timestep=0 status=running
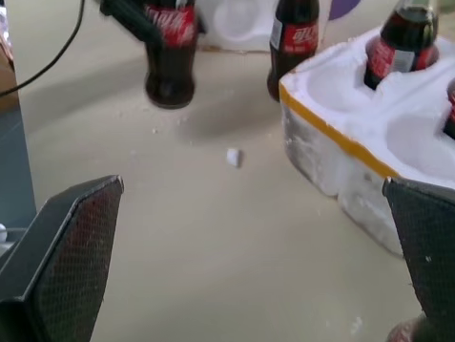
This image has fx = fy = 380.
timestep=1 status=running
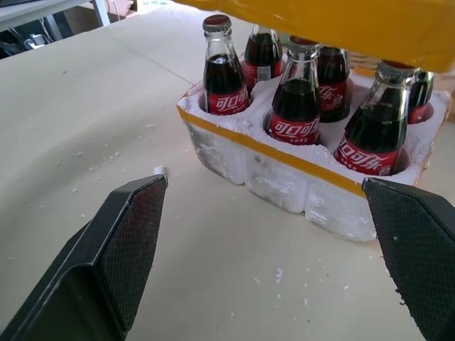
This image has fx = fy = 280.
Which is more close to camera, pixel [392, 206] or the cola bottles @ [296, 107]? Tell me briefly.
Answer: Pixel [392, 206].
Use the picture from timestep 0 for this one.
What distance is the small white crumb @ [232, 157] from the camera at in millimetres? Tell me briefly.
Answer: About 429 millimetres.
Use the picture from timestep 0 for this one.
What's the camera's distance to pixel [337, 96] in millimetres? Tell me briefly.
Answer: Estimated at 364 millimetres.
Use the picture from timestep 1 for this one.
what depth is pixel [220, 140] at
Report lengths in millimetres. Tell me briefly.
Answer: Depth: 301 millimetres.
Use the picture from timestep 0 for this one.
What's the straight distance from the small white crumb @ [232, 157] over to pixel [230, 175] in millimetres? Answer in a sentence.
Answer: My estimate is 27 millimetres.
